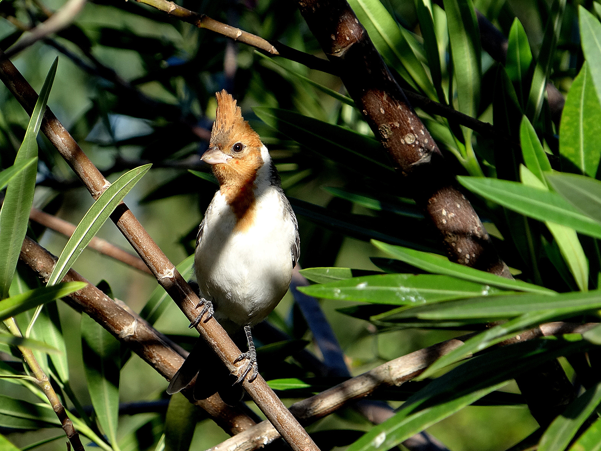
**Does the brown branch at pixel (133, 333) have a width larger than 3 centimeters?**
no

